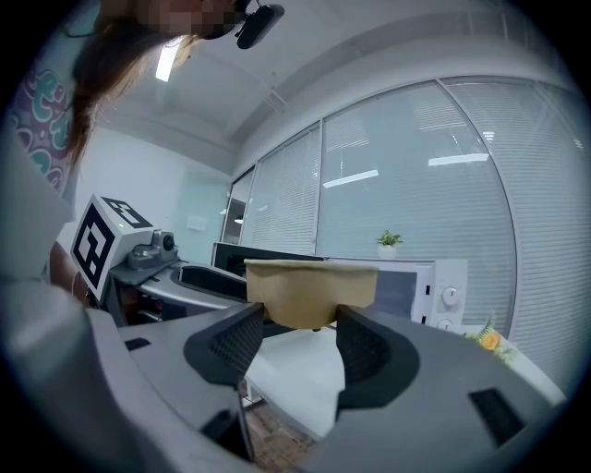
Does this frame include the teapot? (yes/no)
no

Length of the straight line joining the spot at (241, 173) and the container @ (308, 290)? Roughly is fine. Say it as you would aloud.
two hundred forty-nine centimetres

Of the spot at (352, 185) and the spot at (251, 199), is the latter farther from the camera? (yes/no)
yes

